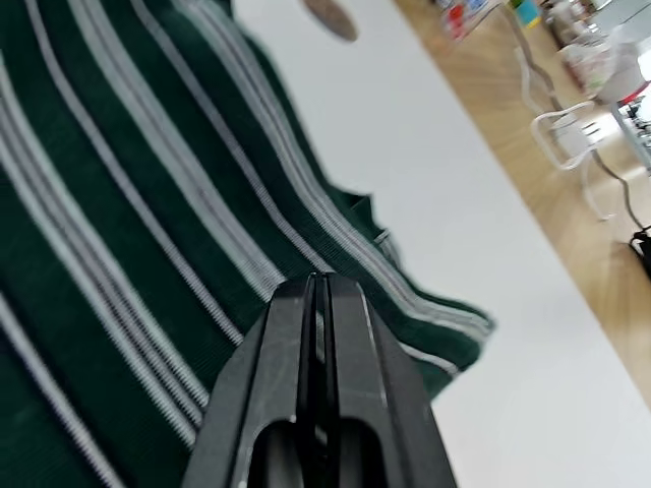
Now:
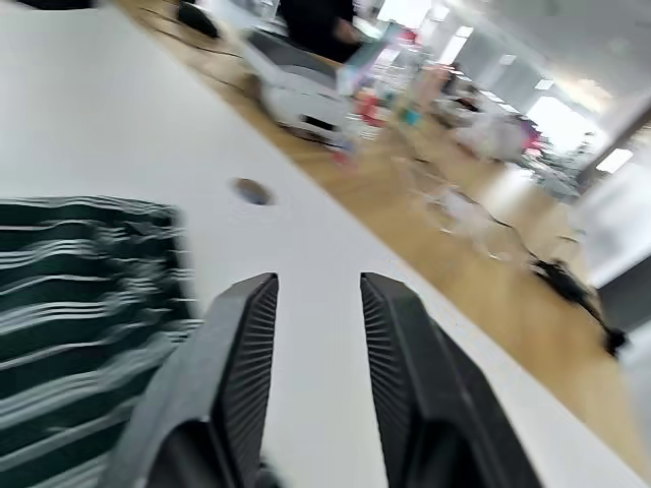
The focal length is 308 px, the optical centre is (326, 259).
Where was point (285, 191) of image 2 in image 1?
[375, 31]
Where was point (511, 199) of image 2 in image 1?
[612, 150]
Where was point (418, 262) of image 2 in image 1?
[530, 197]
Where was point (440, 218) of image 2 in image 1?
[552, 146]
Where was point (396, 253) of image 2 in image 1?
[506, 176]
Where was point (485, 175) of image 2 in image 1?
[590, 112]
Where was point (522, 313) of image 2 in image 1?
[624, 295]
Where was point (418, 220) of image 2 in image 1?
[530, 139]
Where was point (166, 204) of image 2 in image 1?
out of view
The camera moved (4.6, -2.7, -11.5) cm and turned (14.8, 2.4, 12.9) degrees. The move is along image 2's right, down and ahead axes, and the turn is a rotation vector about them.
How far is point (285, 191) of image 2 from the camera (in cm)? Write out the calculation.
In image 1: (375, 31)
Lens distortion: small
With the camera's turn undone = (375, 31) rotated by (-14.8, -2.4, -12.9) degrees = (319, 133)
Disparity in y = 133 − 191 = -58 px
Pixels from centre = 133 − 259 = -126 px
Depth = (focal length × move down − pixels from centre × move ahead) ÷ disparity = (308 × (-2.7) − (-126) × (-11.5)) ÷ (-58) = (-831.6 − 1449) ÷ (-58) = -2280.6 ÷ (-58) = 39.3 cm
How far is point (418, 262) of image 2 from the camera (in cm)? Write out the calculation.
In image 1: (530, 197)
Lens distortion: small
With the camera's turn undone = (530, 197) rotated by (-14.8, -2.4, -12.9) degrees = (496, 237)
Disparity in x = 496 − 418 = 78 px
Pixels from centre = 496 − 326 = 170 px
Depth = (focal length × move right − pixels from centre × move ahead) ÷ disparity = (308 × 4.6 − 170 × (-11.5)) ÷ 78 = (1416.8 − (-1955)) ÷ 78 = 3371.8 ÷ 78 = 43.2 cm
